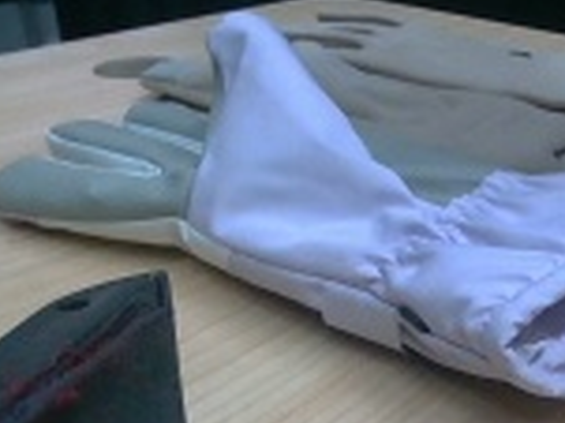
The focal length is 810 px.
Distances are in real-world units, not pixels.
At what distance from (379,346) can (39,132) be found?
0.800ft

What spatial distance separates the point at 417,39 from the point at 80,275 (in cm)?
31.9

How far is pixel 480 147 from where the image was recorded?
37.1 centimetres

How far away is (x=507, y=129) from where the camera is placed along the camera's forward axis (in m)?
0.39

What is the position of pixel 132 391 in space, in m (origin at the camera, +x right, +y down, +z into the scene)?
(-0.014, 0.018, 0.085)

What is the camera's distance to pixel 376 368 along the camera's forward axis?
0.22m

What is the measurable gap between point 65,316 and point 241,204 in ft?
0.55

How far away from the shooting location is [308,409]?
0.21m

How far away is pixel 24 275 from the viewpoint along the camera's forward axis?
0.29m

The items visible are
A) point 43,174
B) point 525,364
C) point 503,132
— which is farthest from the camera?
point 503,132

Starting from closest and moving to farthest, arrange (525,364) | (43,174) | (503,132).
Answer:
(525,364)
(43,174)
(503,132)

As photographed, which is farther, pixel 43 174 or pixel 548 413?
pixel 43 174

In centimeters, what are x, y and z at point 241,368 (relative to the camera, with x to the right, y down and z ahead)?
(-1.0, 4.3, 22.9)

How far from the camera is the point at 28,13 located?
1.58m

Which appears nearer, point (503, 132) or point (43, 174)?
point (43, 174)

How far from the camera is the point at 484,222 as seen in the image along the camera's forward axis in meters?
0.21

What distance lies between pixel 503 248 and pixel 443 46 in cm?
33.8

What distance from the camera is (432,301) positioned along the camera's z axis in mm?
191

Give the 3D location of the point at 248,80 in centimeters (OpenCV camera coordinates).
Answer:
(-0.9, -4.0, 26.6)

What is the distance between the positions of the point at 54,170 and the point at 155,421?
0.772 feet

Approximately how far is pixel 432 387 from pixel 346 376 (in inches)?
0.94

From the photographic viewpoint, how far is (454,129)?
395mm
